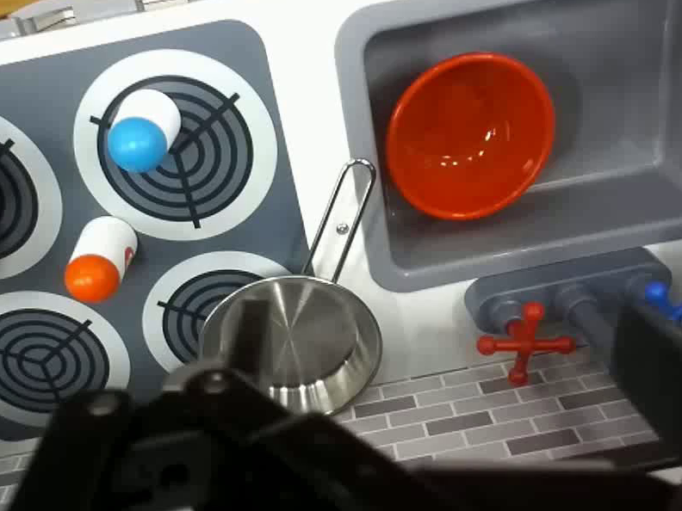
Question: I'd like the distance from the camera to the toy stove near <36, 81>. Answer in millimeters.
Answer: around 345 millimeters

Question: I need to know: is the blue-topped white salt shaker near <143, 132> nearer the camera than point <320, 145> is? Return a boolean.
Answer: true

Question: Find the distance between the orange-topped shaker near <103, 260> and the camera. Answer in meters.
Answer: around 0.353 meters

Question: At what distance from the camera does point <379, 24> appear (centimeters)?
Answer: around 34.7 centimeters

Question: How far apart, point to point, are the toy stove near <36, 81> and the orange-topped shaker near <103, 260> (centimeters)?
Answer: around 10.5 centimeters

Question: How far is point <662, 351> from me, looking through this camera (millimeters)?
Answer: around 139 millimeters

